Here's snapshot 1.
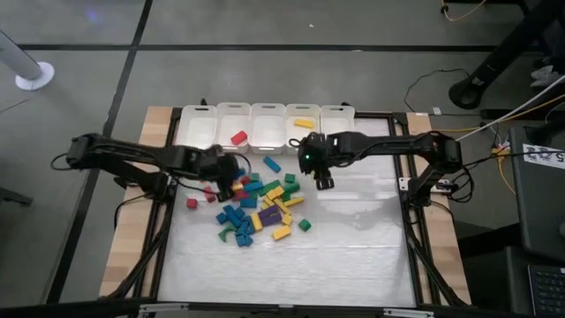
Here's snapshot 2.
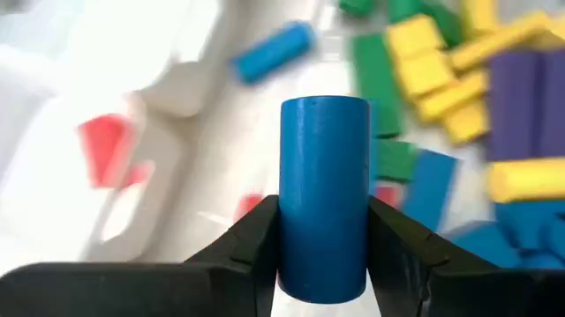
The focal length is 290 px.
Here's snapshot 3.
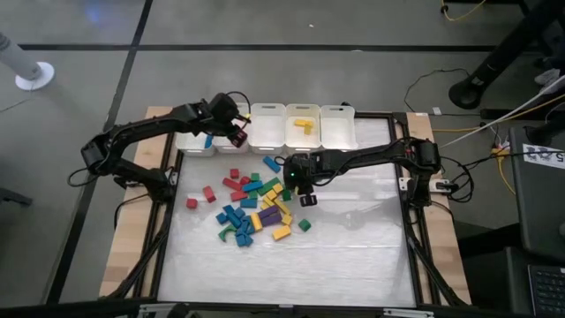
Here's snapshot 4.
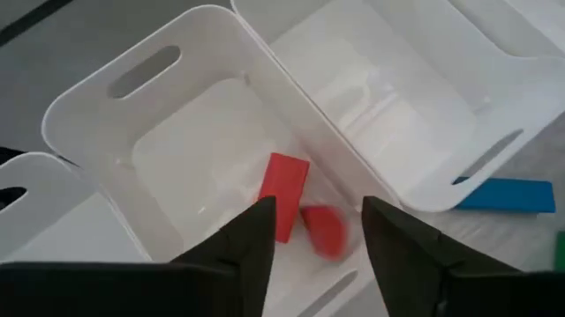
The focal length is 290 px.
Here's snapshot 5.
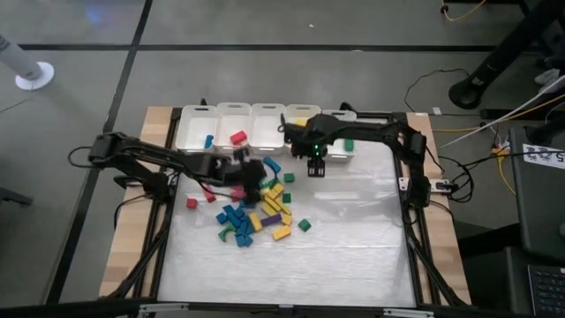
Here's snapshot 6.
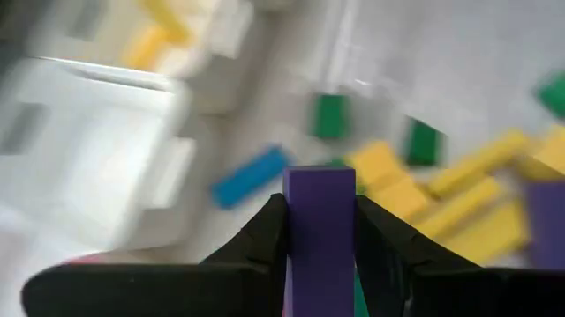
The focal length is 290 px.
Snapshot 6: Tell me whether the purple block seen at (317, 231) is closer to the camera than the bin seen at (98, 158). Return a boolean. True
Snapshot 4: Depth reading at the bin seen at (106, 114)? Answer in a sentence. The camera's distance to the bin seen at (106, 114) comes out to 0.203 metres.
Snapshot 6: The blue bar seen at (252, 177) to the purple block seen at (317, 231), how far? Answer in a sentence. A string stretched from the blue bar seen at (252, 177) to the purple block seen at (317, 231) would measure 0.165 metres.
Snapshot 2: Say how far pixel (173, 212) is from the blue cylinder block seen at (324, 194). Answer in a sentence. The segment joining pixel (173, 212) and the blue cylinder block seen at (324, 194) has a length of 0.212 metres.
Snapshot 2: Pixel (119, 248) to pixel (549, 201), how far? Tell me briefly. The distance from pixel (119, 248) to pixel (549, 201) is 0.300 metres.
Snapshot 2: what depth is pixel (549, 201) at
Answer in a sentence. From the look of it, pixel (549, 201) is 0.186 metres from the camera.
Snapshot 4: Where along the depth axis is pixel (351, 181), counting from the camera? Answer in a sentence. Seen from the camera, pixel (351, 181) lies at a depth of 0.192 metres.
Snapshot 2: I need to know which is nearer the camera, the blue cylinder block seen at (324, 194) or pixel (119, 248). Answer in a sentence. Checking the blue cylinder block seen at (324, 194) against pixel (119, 248), the one with less depth is the blue cylinder block seen at (324, 194).
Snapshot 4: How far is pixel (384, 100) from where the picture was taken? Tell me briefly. In camera coordinates, pixel (384, 100) has a depth of 0.251 metres.
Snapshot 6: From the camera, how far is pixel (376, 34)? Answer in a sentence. Seen from the camera, pixel (376, 34) lies at a depth of 0.282 metres.
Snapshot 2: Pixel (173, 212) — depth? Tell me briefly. The depth at pixel (173, 212) is 0.259 metres.
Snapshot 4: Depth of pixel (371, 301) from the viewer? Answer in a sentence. Relative to the camera, pixel (371, 301) sits at a depth of 0.221 metres.
